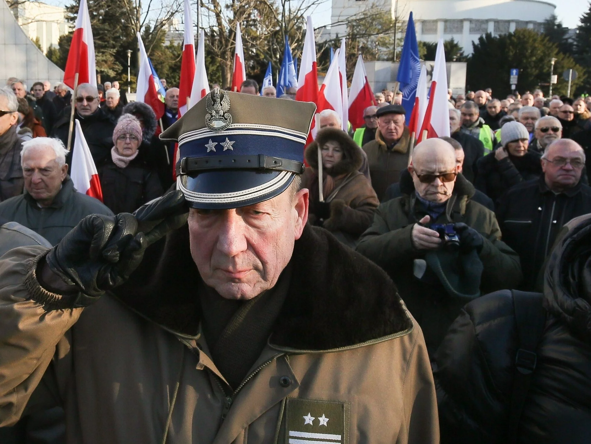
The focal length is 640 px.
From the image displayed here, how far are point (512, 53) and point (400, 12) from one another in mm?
20974

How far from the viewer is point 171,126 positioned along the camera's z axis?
6.31 feet

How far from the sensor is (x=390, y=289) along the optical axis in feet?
6.40

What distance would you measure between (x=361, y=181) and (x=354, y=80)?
15.6 ft

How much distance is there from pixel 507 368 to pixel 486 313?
0.19 metres

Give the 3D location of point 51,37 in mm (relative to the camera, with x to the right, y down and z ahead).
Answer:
(-18718, -14141, 49469)

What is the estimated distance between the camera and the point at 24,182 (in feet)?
17.2

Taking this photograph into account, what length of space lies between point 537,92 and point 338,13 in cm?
5666

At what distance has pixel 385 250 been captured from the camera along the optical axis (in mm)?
3766

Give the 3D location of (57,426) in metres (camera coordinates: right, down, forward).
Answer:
(-1.04, 0.89, 2.81)

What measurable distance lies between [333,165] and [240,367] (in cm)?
366

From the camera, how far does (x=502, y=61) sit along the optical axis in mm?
47656

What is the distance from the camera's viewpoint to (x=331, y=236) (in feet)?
6.80

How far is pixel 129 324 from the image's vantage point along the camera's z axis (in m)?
1.81

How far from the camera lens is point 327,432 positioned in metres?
1.77

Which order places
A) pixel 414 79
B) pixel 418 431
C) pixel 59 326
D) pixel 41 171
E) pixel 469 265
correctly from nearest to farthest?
pixel 59 326
pixel 418 431
pixel 469 265
pixel 41 171
pixel 414 79

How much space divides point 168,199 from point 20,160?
4.01 metres

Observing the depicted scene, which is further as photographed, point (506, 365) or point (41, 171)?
point (41, 171)

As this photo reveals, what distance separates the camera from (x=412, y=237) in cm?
365

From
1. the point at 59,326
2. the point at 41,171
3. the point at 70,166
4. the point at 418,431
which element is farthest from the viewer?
the point at 70,166

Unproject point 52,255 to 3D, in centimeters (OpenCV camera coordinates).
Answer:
(-60, 8, 159)

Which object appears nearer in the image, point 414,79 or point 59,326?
point 59,326

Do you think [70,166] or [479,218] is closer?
[479,218]
